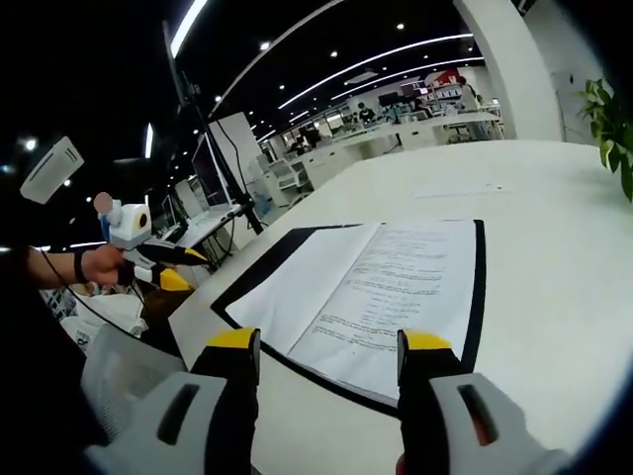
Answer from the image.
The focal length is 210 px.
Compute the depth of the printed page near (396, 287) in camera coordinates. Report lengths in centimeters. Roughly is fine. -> 25 cm
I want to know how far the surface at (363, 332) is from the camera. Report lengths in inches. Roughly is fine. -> 8 in
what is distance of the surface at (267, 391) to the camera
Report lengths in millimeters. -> 195 mm
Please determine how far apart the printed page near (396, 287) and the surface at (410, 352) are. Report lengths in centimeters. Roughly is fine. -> 18 cm
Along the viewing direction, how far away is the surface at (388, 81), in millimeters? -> 4589 mm
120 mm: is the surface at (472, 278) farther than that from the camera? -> Yes
